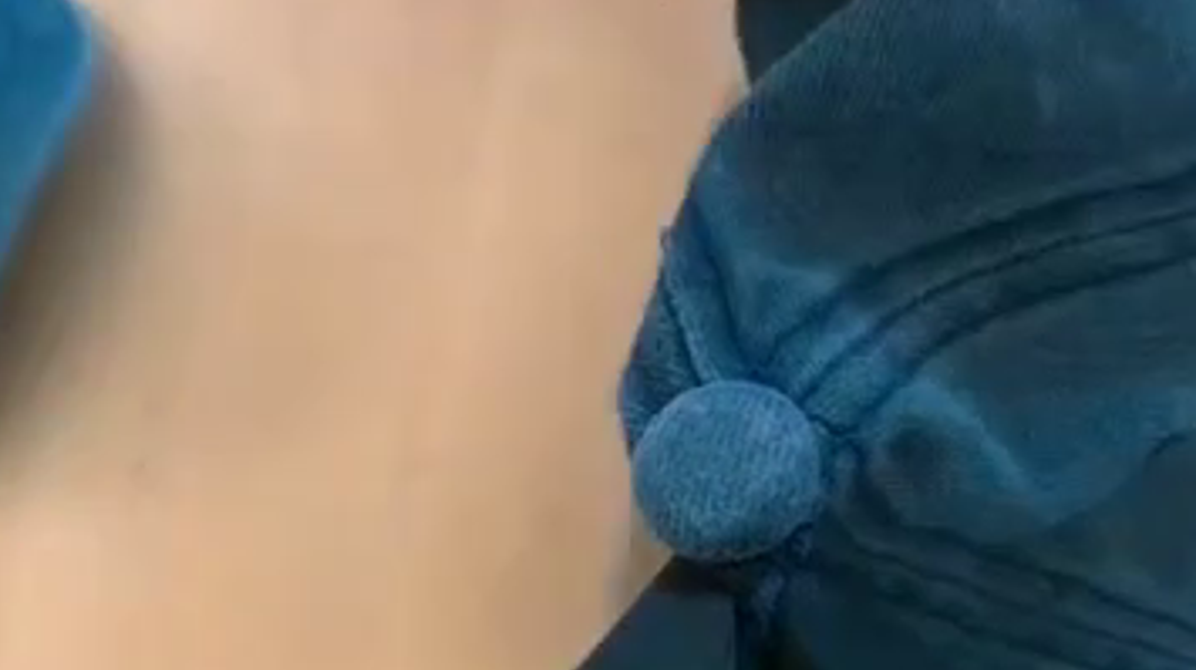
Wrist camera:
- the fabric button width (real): 0.016 m
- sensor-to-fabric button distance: 0.096 m
